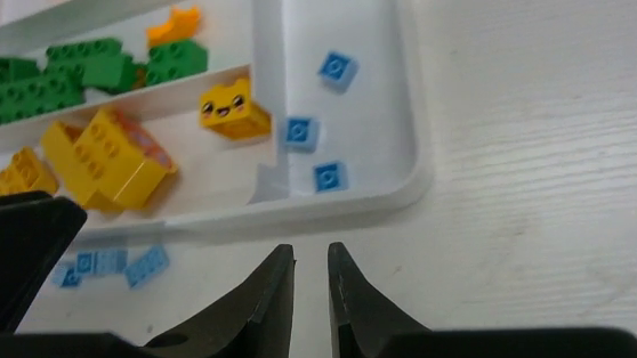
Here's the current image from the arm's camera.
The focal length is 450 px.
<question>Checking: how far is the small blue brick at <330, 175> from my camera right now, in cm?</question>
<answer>Its depth is about 23.8 cm.</answer>
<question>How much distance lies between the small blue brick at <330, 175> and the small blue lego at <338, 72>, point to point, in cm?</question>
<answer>Close to 5.6 cm.</answer>
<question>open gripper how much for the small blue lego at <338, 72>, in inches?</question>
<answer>That'd be about 0.7 in.</answer>
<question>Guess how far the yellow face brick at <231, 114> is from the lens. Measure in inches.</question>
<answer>The camera is 9.3 in from the yellow face brick at <231, 114>.</answer>
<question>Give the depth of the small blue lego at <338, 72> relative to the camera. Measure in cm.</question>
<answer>Maybe 24.4 cm.</answer>
